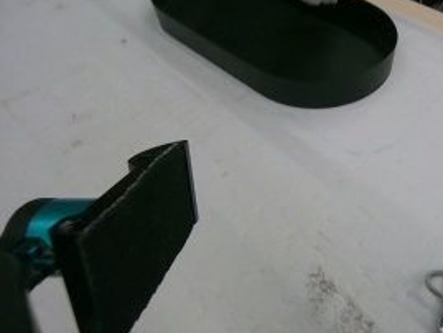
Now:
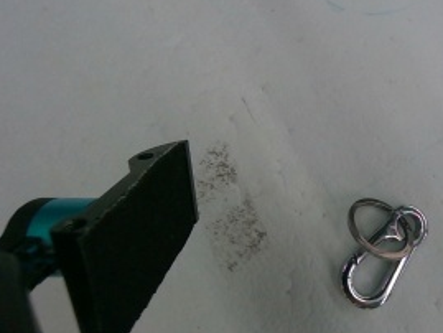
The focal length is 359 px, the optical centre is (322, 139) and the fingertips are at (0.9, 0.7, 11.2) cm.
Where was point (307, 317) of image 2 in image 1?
out of view
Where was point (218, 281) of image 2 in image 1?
out of view
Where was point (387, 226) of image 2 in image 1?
out of view
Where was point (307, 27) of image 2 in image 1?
[341, 171]
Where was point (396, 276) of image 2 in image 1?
out of view
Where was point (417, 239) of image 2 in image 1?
out of view
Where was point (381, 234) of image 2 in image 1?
out of view
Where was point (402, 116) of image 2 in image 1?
[428, 208]
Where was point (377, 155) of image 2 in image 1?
[425, 239]
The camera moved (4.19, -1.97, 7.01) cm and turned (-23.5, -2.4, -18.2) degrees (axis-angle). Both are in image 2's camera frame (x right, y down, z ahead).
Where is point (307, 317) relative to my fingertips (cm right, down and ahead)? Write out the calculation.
Same point in image 1: out of view, so can't triangulate
Depth by eye ≈ 14.7 cm
Right of the camera = (x − centre x) × depth ÷ focal length = (307 − 322) × 14.7 ÷ 359 = -0.6 cm
Down from the camera = (y − centre y) × depth ÷ focal length = (317 − 139) × 14.7 ÷ 359 = 7.3 cm
From the fingertips = (right, down, depth) − fingertips = (-0.6, 7.3, 14.7) − (0.9, 0.7, 11.2) = (-1.5, 6.6, 3.5) cm
Between the fingers? no
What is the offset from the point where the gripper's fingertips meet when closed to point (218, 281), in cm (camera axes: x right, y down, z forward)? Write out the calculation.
Same point in image 1: out of view, so can't triangulate
Depth by eye ≈ 14.7 cm
Right of the camera = (x − centre x) × depth ÷ focal length = (218 − 322) × 14.7 ÷ 359 = -4.3 cm
Down from the camera = (y − centre y) × depth ÷ focal length = (281 − 139) × 14.7 ÷ 359 = 5.8 cm
From the fingertips = (right, down, depth) − fingertips = (-4.3, 5.8, 14.7) − (0.9, 0.7, 11.2) = (-5.2, 5.1, 3.5) cm
Between the fingers? no
